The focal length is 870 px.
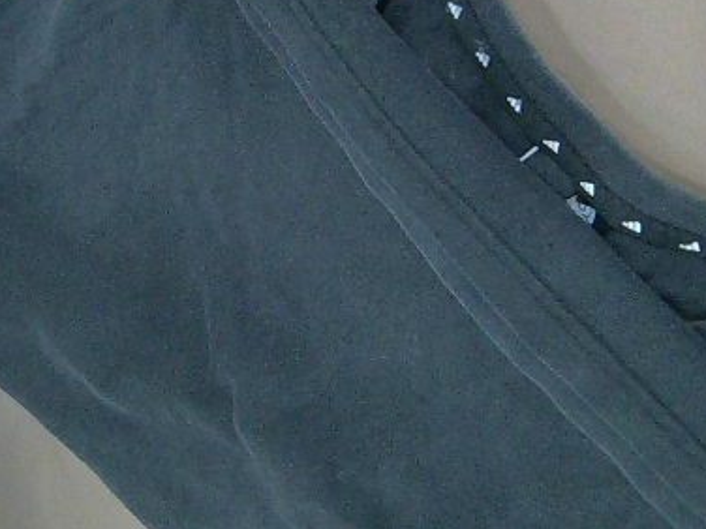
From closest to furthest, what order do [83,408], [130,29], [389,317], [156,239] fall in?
[389,317] → [130,29] → [156,239] → [83,408]

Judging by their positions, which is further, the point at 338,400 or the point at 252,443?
the point at 252,443

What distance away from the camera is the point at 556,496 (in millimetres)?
342

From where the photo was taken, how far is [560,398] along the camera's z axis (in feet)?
1.052

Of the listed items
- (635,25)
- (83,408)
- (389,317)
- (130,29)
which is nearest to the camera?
(635,25)

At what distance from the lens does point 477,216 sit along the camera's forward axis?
0.319 metres

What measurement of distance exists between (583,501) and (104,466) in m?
0.264

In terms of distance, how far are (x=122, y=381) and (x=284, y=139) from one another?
16.4 cm

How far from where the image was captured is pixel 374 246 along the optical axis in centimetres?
35.6

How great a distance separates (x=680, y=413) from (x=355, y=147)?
146 millimetres

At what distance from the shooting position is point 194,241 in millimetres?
405

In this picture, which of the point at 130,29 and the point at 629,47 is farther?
the point at 130,29

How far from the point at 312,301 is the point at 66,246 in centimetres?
15.2

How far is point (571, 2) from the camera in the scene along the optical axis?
0.298 metres

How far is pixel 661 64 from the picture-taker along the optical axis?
290 mm

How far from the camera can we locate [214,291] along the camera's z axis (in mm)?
406

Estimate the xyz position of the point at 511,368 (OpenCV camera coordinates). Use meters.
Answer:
(0.060, 0.039, 0.338)

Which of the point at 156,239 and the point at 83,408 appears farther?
the point at 83,408

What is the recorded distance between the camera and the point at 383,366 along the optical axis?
36.8 centimetres

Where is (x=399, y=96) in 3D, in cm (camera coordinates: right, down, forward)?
(1.7, -6.2, 32.4)

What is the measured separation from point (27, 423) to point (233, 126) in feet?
0.872

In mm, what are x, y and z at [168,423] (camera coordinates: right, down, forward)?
(-94, 81, 439)

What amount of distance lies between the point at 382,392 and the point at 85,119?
19.8 cm
